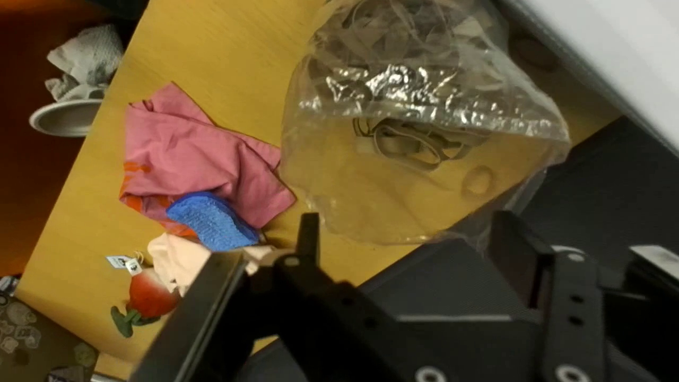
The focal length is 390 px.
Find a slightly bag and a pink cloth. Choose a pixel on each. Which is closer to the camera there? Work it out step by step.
Slightly bag: at (373, 100), depth ≈ 17.8 cm
Pink cloth: at (187, 157), depth ≈ 46.8 cm
Comparison: 17.8 < 46.8
Closer to the camera: slightly bag
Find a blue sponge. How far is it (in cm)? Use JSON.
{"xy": [199, 210], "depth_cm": 45.4}
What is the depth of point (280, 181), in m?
0.518
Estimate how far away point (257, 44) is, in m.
0.414
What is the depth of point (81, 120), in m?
0.737
